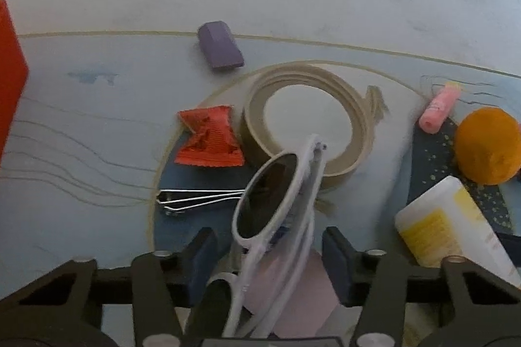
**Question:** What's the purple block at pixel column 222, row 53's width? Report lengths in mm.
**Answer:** ~22 millimeters.

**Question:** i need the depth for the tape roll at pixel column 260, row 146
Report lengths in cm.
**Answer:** ~18.3 centimeters.

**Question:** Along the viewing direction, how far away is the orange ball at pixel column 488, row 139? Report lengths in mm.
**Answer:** ~204 millimeters.

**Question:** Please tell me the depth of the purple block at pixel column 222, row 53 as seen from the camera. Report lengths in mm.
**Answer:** ~229 millimeters.

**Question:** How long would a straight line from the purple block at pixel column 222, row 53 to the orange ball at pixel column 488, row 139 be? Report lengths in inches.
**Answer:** ~7.1 inches.

